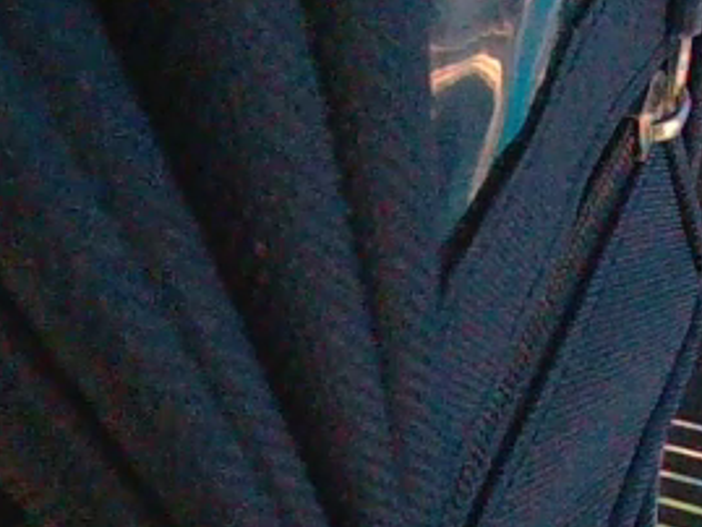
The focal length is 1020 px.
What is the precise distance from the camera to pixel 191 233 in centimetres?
6.1

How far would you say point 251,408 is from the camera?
6.3 cm

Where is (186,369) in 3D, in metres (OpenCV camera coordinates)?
(-0.010, 0.006, 0.059)

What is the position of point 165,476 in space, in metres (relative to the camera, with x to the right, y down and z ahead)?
(-0.011, 0.012, 0.057)

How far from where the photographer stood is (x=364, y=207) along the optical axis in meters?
0.070

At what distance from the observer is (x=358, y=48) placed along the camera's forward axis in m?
0.070

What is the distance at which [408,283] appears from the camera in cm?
7.3

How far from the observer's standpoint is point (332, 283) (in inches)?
2.63

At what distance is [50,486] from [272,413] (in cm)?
1.5

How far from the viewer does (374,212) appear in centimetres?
7.1

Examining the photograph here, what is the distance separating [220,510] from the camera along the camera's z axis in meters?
0.059

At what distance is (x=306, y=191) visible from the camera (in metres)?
0.065

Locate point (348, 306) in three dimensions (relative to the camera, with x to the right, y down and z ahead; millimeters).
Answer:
(0, 3, 68)
